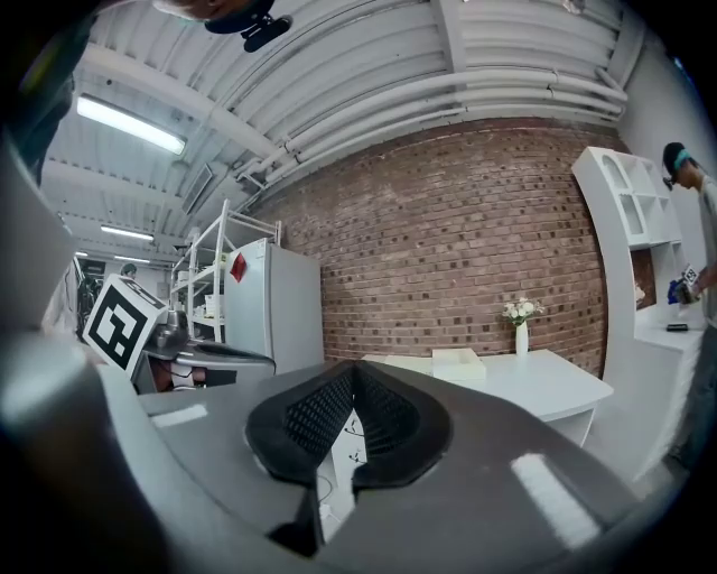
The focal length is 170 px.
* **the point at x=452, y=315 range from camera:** 0.96m
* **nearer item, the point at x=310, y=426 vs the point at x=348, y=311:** the point at x=310, y=426
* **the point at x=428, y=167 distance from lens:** 1.06m
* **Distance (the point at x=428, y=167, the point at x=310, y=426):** 1.45m
